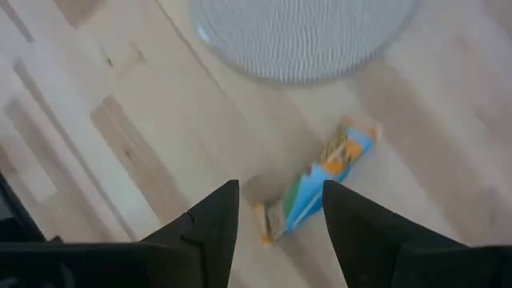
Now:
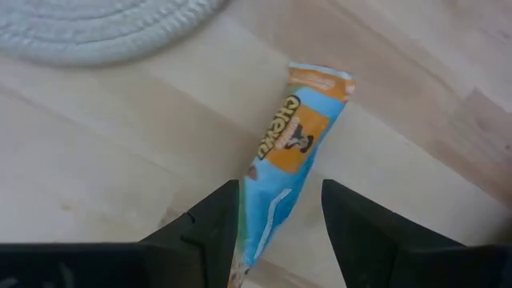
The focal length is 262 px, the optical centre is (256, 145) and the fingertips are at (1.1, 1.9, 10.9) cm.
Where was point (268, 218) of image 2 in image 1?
[308, 205]
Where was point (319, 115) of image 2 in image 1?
[357, 144]
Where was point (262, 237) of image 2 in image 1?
[299, 215]
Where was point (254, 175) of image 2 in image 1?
[309, 172]
